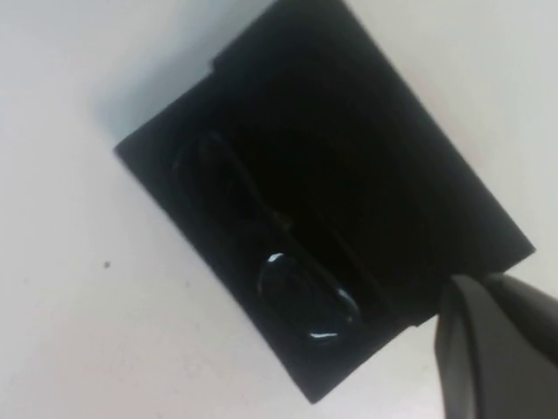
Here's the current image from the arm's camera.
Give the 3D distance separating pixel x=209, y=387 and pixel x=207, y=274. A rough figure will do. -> I get 66 millimeters.
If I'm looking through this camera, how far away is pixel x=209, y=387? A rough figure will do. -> 310 millimeters or so.
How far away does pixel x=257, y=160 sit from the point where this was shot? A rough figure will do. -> I'd estimate 283 millimeters.
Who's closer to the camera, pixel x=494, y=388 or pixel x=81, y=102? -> Pixel x=494, y=388, by the look of it.
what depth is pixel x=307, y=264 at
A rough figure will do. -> The depth is 281 millimeters.
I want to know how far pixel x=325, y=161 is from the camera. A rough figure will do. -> Roughly 282 millimeters from the viewpoint.
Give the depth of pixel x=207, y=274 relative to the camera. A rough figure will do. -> 312 millimeters.
